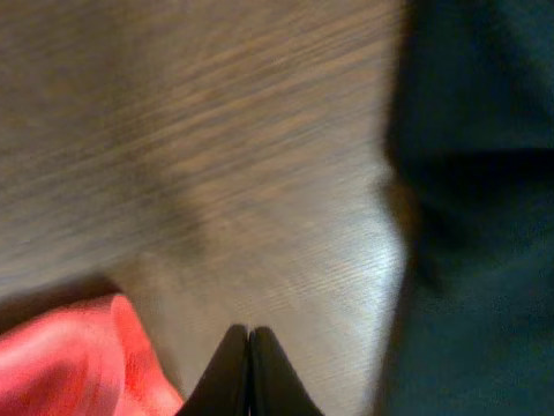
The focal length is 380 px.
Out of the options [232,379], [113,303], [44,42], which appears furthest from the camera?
[113,303]

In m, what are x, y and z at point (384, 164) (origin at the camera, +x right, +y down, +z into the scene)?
(0.031, -0.012, 0.110)

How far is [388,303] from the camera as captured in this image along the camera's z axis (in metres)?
0.125

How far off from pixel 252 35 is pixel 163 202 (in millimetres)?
52

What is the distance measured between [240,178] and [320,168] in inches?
0.90

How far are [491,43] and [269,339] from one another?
88 millimetres

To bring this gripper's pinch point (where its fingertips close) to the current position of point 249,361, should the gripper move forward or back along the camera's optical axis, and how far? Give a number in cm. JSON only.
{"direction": "back", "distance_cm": 2.2}

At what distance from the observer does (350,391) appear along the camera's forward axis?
0.444ft

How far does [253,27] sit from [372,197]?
57mm

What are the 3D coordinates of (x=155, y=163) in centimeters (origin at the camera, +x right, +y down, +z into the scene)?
(-3.4, -1.2, 10.3)

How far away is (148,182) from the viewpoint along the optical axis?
0.342 ft

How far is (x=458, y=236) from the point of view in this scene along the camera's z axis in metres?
0.107

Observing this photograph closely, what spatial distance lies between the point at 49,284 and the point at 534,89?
0.145 metres

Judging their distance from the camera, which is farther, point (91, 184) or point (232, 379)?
point (91, 184)

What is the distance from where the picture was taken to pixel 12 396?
0.375 ft

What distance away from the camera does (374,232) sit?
0.116 metres

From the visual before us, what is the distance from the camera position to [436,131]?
0.104 meters

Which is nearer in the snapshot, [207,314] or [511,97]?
[511,97]

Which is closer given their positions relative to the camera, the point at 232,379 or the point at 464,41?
the point at 232,379

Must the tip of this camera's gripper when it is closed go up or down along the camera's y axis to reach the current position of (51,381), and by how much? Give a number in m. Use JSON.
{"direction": "down", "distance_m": 0.021}

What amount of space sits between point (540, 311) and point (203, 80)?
4.97 inches

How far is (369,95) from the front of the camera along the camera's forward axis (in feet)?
0.337

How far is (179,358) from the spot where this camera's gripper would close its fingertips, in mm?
42

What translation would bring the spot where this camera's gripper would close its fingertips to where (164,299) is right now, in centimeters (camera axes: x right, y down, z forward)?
(-2.8, -0.5, 2.2)

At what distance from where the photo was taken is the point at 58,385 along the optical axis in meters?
0.114

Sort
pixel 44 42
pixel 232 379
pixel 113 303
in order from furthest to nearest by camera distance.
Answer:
pixel 113 303 > pixel 44 42 > pixel 232 379

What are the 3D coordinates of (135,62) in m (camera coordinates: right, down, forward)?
(-0.037, -0.038, 0.094)
